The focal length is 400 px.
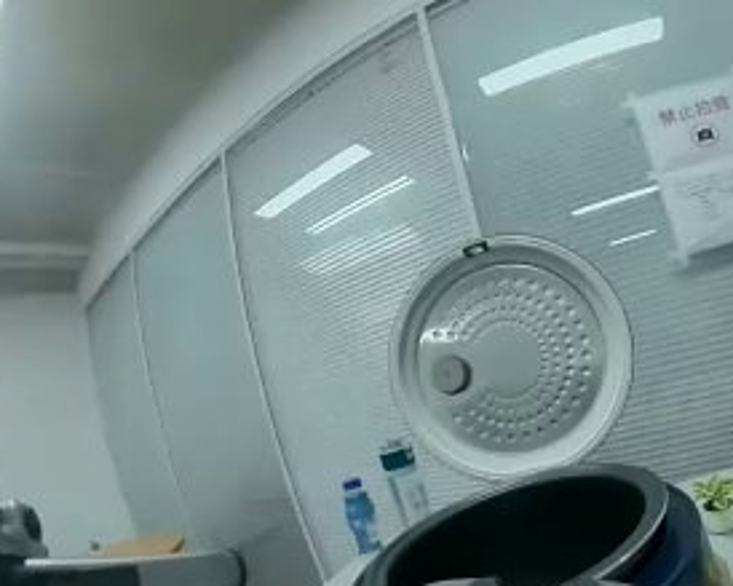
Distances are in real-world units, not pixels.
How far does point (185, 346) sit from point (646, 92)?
7.469ft

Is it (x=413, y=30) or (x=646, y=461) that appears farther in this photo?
(x=413, y=30)

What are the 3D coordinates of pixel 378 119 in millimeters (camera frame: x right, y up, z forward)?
(18, 617, 1486)

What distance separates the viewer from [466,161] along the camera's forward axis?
4.072ft

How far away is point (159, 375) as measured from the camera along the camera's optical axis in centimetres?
243.4

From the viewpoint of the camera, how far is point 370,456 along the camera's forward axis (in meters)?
1.41

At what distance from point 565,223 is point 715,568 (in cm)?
102.4

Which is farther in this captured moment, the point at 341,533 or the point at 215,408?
the point at 215,408

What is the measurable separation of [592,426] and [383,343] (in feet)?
3.46

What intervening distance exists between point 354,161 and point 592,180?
849 millimetres

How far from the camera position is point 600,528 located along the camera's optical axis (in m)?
0.27

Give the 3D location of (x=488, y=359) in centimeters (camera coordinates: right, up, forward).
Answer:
(12.9, -7.1, 42.5)

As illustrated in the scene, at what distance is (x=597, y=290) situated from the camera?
0.37 metres

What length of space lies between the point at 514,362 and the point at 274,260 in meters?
1.48

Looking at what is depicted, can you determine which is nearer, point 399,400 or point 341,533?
point 399,400

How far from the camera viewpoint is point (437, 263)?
45.9cm

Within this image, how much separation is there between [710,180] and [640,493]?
38.56 inches

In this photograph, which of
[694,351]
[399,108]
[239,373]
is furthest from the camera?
[239,373]

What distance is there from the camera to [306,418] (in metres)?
1.62

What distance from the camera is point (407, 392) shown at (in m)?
0.46

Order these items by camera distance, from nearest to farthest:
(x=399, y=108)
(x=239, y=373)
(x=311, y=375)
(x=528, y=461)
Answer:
(x=528, y=461) < (x=399, y=108) < (x=311, y=375) < (x=239, y=373)

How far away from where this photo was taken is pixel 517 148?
114.2 cm

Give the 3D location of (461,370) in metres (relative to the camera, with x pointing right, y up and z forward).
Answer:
(0.100, -0.083, 0.430)
